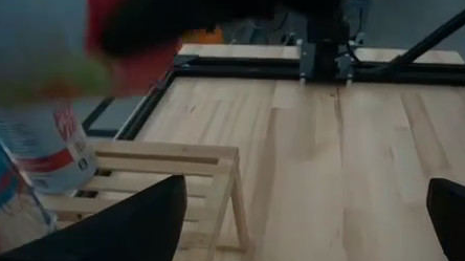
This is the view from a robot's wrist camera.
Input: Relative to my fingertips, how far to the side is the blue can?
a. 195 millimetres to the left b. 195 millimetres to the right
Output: a
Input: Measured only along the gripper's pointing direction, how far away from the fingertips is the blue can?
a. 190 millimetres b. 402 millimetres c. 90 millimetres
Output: c
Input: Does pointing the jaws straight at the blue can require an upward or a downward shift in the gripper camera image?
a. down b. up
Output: a
